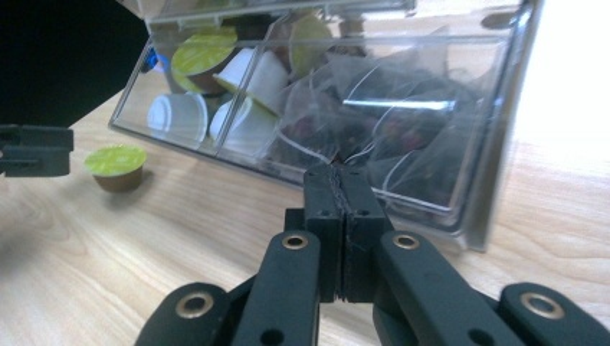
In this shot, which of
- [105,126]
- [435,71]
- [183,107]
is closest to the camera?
[435,71]

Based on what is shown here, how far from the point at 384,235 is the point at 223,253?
0.175m

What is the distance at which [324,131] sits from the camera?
0.558 ft

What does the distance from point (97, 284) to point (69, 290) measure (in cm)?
2.5

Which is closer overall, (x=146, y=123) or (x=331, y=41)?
(x=331, y=41)

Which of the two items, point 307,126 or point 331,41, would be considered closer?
point 307,126

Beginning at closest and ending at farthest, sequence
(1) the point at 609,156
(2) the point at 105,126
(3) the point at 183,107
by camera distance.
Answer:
1. (1) the point at 609,156
2. (3) the point at 183,107
3. (2) the point at 105,126

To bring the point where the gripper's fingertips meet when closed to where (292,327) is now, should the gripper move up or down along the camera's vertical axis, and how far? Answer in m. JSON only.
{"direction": "down", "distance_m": 0.017}

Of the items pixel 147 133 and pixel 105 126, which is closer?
pixel 147 133

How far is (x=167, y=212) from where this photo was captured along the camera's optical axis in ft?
0.905

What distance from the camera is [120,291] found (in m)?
0.227

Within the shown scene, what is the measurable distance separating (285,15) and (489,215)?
156mm

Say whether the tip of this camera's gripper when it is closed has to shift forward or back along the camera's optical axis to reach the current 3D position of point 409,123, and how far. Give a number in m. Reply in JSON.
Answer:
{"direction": "forward", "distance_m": 0.046}

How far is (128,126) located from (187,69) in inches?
2.55

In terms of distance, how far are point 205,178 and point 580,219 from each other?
0.276m

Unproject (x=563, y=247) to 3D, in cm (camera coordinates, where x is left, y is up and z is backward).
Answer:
(-13.6, -3.9, -16.4)

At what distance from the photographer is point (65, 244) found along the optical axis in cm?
28.5

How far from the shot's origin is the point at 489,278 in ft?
0.535

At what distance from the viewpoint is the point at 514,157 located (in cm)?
21.1

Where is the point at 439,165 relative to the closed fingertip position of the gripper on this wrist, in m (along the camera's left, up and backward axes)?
(-0.050, 0.010, -0.023)

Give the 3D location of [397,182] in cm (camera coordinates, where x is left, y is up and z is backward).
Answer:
(-4.4, -0.5, -14.6)

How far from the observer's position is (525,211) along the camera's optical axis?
183mm

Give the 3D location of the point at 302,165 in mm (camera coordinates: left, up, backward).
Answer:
(1, 4, -164)

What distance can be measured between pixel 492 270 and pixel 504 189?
5.8cm

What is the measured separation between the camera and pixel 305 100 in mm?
190

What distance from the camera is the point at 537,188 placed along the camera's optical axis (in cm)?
19.1

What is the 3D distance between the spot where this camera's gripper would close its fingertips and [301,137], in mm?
62
